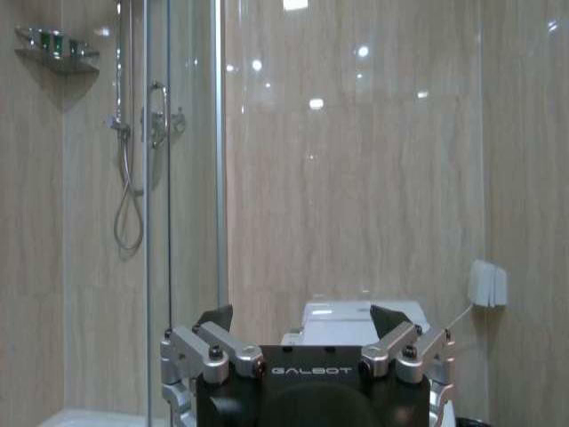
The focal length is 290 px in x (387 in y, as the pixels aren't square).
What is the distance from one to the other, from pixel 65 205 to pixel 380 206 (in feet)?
4.947

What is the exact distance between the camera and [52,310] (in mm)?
1374

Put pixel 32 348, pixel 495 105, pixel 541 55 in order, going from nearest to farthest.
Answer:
pixel 541 55, pixel 495 105, pixel 32 348

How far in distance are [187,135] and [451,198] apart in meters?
1.039

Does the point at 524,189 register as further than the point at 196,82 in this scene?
No

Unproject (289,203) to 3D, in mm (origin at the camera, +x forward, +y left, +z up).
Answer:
(1267, -10, 49)

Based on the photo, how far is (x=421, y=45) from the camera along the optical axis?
46.82 inches

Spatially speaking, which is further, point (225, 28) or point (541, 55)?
point (225, 28)

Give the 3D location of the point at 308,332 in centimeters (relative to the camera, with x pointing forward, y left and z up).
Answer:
(90.3, -6.8, -26.6)

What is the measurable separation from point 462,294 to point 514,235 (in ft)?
0.908

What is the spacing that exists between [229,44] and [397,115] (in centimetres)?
78.2

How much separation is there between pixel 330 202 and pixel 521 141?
0.657 meters

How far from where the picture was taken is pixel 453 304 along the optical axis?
1145 millimetres

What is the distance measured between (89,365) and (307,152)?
1.291 metres

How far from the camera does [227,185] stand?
1314 mm

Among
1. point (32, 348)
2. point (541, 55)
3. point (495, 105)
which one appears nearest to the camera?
point (541, 55)

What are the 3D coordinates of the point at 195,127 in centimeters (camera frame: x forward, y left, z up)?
(111.6, 35.4, 26.1)

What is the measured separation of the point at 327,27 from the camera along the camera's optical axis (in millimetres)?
1254

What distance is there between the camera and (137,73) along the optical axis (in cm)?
138.4

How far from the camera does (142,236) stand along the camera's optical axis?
1.361 metres

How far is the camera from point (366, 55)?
48.27 inches

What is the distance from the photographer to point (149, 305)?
867 mm
